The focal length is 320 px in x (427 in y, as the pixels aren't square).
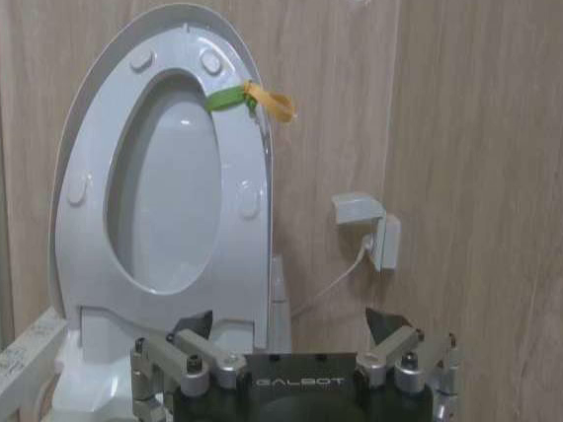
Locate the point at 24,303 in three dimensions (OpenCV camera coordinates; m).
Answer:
(-0.767, 0.206, 0.926)

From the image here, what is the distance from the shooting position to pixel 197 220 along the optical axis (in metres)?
0.610

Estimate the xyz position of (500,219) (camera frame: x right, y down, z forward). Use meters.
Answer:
(0.313, 0.009, 0.452)

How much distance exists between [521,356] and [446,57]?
445mm

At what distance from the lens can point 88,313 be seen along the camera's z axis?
1.861 feet

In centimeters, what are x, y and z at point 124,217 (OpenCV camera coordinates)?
(-28.7, 0.9, 57.8)

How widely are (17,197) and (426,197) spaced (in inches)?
43.13

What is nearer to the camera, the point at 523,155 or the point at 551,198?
the point at 551,198

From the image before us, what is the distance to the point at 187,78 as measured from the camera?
0.608 metres

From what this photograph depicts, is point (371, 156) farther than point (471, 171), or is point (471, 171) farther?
point (371, 156)

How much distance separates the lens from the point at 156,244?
600mm

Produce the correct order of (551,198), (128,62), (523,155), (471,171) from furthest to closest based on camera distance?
(128,62) > (471,171) > (523,155) > (551,198)

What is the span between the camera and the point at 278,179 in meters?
0.876

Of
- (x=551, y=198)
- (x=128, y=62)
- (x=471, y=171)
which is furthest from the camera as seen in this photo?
(x=128, y=62)

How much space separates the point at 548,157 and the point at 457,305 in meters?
0.240

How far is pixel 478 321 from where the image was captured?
48.6 cm

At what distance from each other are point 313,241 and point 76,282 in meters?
0.565

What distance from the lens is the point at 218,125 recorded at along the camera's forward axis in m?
0.563

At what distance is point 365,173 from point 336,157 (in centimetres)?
8.7

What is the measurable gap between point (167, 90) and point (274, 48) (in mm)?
358

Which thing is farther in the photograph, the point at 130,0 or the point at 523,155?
the point at 130,0

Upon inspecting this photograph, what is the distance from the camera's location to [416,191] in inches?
29.27

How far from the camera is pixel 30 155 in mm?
891
